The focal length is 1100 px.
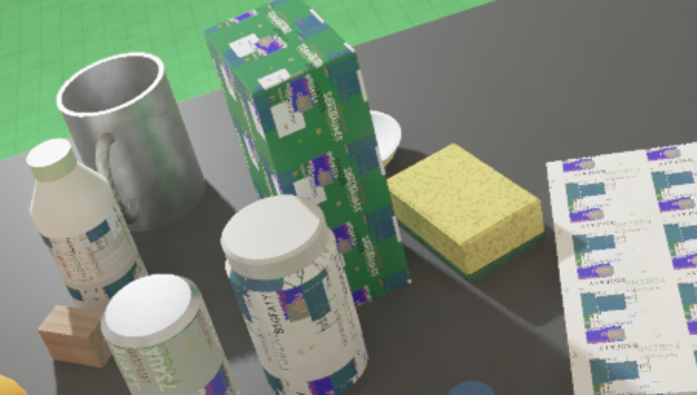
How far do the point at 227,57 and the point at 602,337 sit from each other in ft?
0.868

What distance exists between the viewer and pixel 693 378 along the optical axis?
0.593 m

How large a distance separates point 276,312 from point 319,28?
16.7cm

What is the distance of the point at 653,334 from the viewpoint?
62.3 centimetres

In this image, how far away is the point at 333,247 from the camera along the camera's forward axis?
60.8cm

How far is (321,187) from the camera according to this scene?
650 mm

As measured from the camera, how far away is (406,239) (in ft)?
2.466

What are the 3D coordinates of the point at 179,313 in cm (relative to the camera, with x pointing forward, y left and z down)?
(53.1, 8.2, 5.7)

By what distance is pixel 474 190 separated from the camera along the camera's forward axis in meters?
0.724

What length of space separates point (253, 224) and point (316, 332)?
0.070 m

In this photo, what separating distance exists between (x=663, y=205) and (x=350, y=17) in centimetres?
171.9

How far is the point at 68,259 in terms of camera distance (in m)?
0.722

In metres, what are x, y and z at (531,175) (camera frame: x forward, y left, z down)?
(0.779, -0.125, -0.015)

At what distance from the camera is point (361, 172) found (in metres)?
0.656

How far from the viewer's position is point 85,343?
70.1cm

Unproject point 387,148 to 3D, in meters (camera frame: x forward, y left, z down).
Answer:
(0.825, -0.029, -0.036)

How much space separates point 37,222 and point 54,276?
0.103 meters
